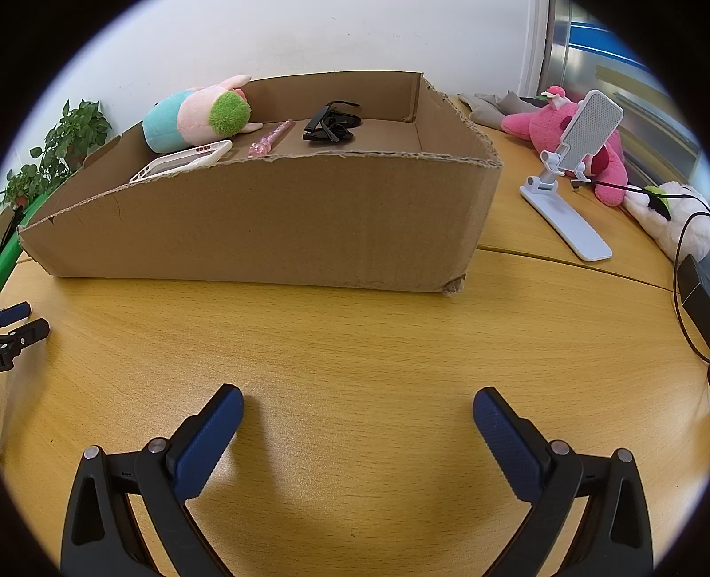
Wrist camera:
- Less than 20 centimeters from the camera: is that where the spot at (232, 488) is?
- Yes
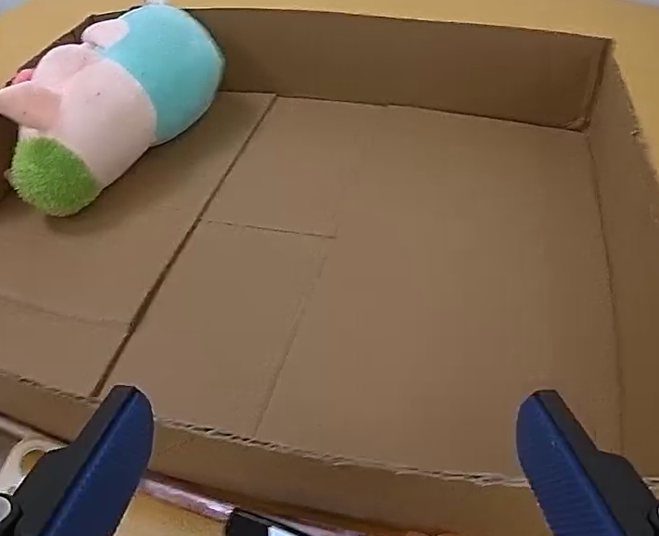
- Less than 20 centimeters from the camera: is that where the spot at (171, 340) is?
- No
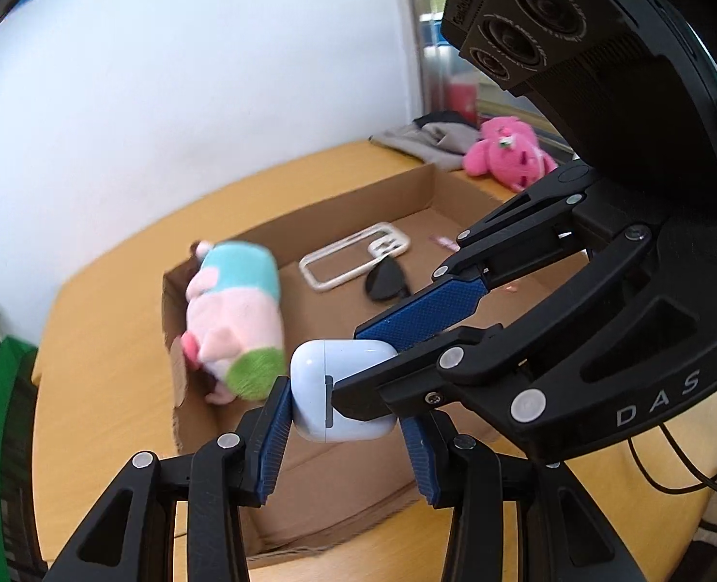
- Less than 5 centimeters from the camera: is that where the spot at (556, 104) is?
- No
